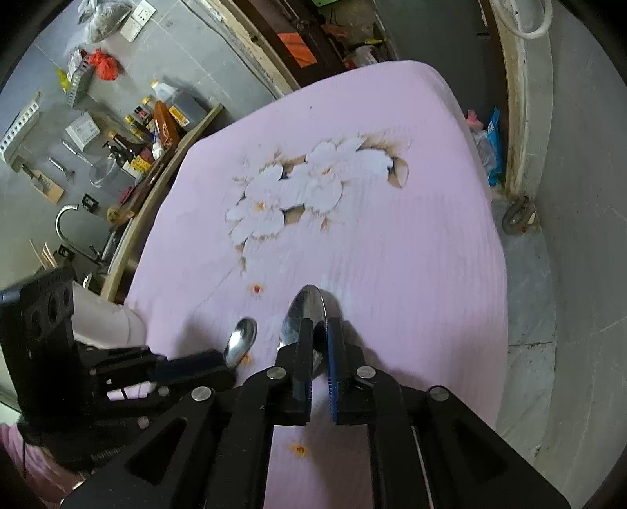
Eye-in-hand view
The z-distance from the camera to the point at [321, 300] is 126 millimeters.
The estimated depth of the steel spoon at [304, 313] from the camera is 125 millimeters.
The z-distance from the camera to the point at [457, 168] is 133 millimeters.
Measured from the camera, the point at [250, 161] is 281 millimeters away.
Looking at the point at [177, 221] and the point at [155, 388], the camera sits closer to the point at [155, 388].
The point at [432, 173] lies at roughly 141 millimeters from the camera.
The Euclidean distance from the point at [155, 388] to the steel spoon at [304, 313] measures 106 millimeters.
